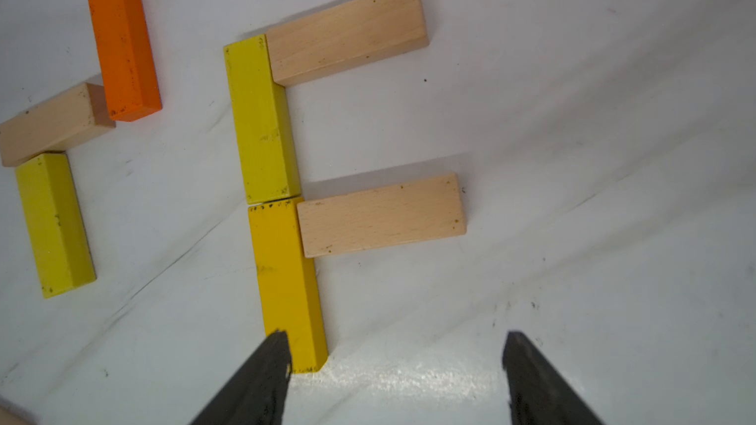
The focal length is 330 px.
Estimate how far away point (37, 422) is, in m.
0.242
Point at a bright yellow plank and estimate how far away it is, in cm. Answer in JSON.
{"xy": [261, 109], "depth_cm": 18.7}
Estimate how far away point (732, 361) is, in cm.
15.0
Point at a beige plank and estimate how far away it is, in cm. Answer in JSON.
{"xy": [412, 212], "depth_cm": 16.8}
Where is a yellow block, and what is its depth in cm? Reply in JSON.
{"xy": [46, 185], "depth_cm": 22.3}
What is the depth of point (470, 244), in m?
0.175
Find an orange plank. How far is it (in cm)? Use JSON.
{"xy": [125, 55], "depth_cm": 21.0}
